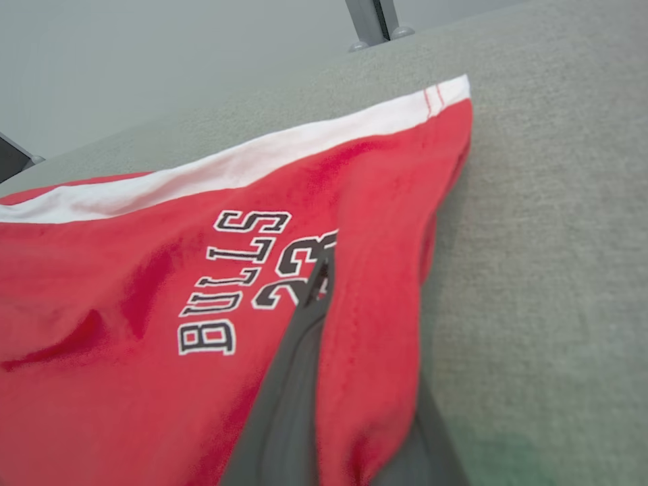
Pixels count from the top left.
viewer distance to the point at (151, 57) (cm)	59.6
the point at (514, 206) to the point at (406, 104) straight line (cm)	6.8
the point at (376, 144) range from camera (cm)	13.6
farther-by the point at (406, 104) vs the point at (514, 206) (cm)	3.4
